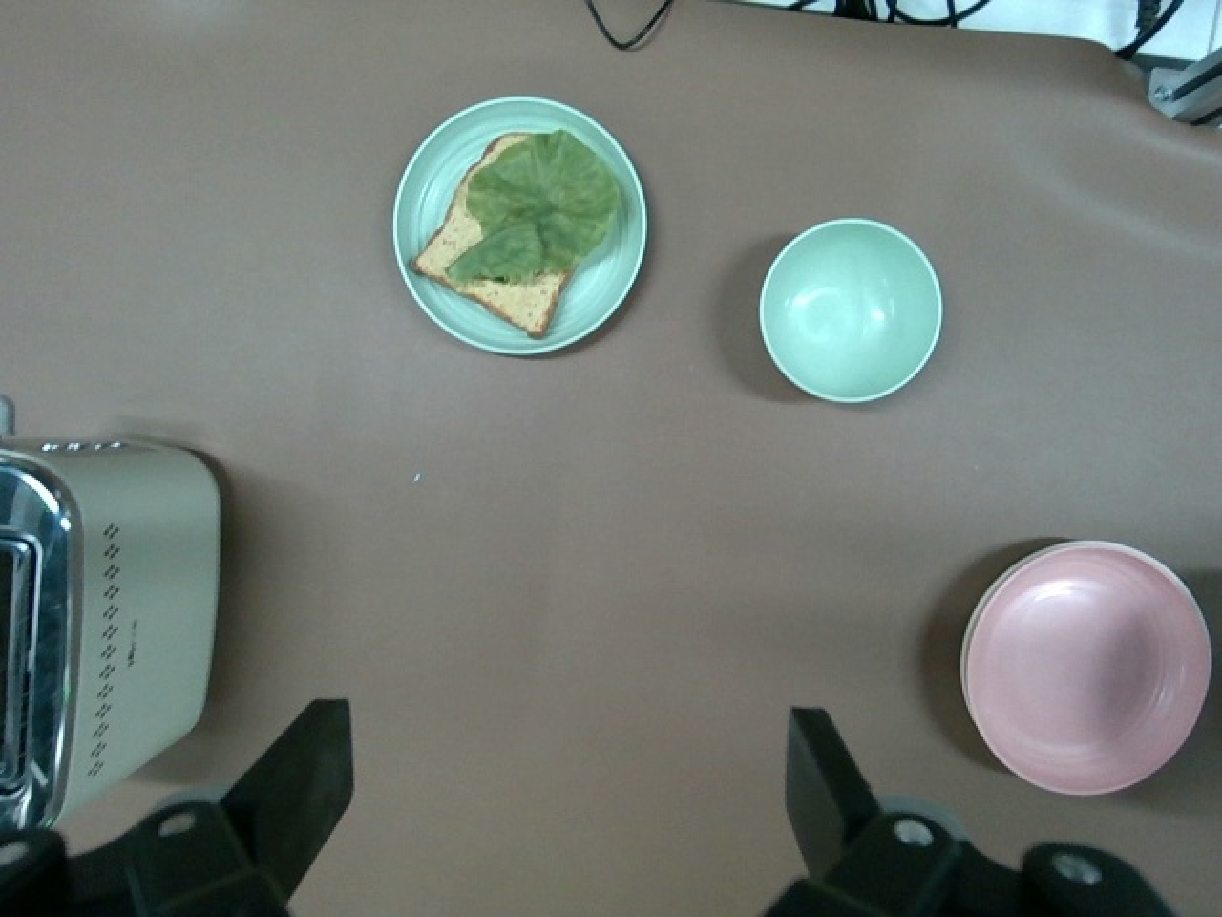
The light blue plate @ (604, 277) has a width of 200 mm.
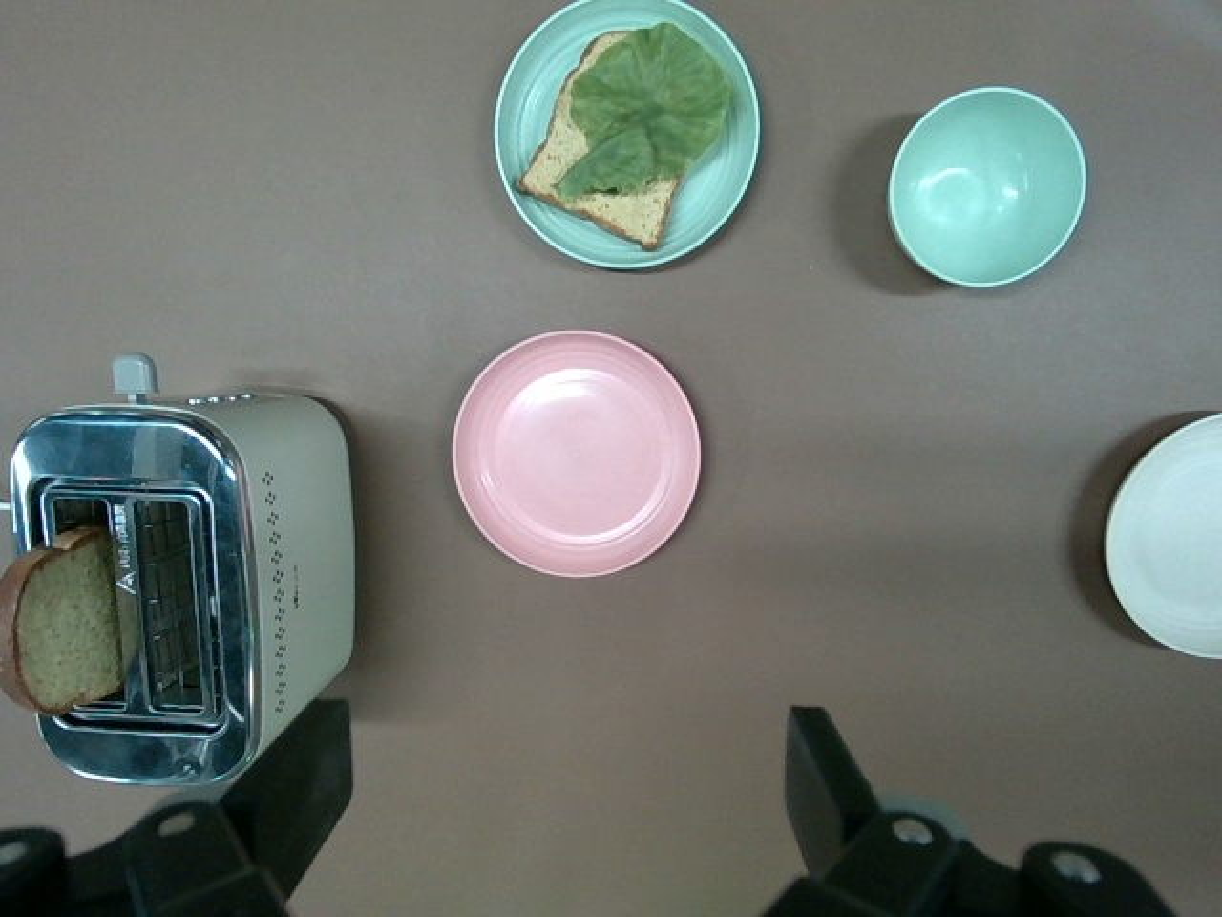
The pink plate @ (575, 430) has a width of 199 mm.
